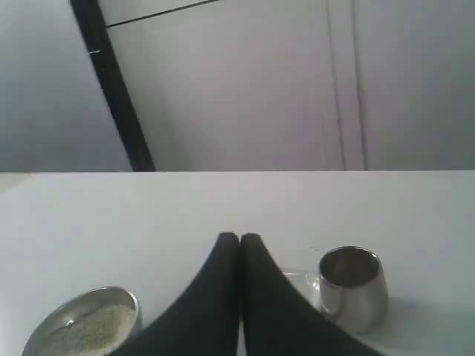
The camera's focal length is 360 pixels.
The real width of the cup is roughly 2.9 inches.
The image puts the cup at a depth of 15.8 inches.
